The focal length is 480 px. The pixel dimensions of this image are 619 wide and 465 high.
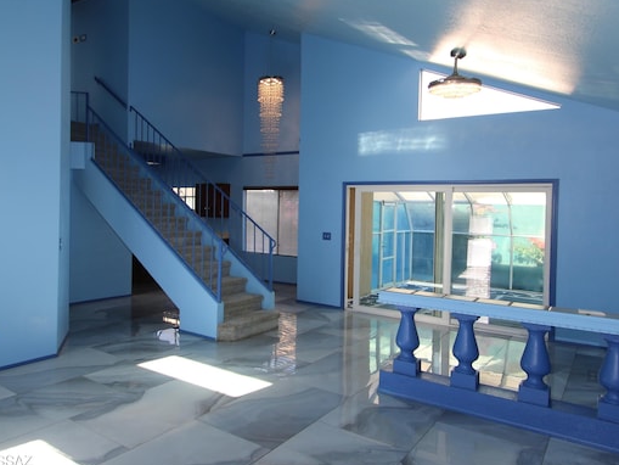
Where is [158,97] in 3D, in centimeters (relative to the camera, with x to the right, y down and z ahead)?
(-247, -221, 791)

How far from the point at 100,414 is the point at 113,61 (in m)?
5.99

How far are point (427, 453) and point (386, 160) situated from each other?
15.1ft

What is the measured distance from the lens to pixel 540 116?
5.73 meters

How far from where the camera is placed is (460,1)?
3.37 m

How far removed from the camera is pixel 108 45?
7.74 m

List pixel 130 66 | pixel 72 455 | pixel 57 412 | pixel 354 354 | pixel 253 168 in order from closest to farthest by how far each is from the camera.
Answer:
pixel 72 455, pixel 57 412, pixel 354 354, pixel 130 66, pixel 253 168

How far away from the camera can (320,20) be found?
6.17m

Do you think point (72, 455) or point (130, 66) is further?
point (130, 66)

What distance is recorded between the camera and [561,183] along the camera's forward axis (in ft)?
18.5

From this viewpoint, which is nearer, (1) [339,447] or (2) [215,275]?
(1) [339,447]

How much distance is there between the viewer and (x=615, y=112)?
526 centimetres

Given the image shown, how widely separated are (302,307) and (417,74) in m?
3.85

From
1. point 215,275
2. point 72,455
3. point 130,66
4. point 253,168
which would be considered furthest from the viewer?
point 253,168

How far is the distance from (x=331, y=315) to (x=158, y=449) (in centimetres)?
418

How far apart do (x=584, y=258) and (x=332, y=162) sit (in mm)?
3679

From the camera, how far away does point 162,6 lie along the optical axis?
7.83m

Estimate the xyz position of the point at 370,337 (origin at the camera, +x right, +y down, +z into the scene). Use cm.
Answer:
(74, 128, 586)

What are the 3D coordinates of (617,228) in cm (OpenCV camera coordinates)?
(345, -5, 532)

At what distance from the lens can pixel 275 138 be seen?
30.5 ft

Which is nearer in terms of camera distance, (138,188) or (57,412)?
(57,412)

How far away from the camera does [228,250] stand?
6.64 m

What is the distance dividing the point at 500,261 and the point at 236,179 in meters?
5.61
